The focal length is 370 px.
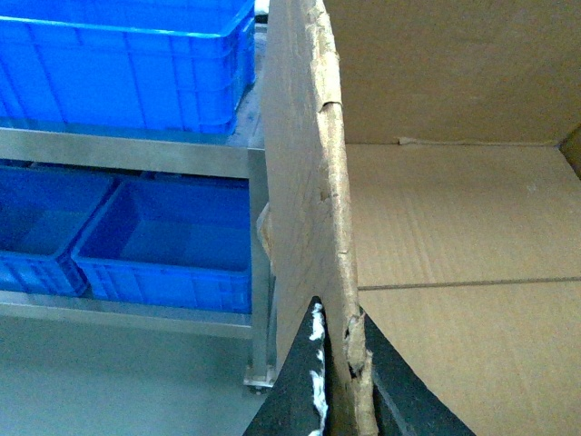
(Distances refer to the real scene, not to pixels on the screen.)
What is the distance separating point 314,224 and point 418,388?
0.05 meters

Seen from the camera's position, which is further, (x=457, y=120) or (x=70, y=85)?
(x=70, y=85)

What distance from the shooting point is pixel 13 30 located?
50.3cm

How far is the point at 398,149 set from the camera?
35.5cm

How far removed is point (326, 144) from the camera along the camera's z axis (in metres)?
0.09

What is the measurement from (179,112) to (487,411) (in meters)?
0.56

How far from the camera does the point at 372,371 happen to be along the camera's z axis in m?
0.07

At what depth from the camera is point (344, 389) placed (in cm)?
7.3

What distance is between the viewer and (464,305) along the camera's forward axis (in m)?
0.28

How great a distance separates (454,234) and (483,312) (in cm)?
6.8

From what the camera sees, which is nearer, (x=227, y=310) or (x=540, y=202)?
(x=540, y=202)

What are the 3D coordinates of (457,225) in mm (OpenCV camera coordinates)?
(135, -1, 316)

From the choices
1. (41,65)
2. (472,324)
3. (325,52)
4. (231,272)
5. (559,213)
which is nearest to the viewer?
(325,52)

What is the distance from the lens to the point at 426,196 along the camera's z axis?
0.33 metres

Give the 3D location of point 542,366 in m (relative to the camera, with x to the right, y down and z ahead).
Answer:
(0.174, 0.101, 0.264)

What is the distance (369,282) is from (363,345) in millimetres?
211

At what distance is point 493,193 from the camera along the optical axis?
1.113 ft
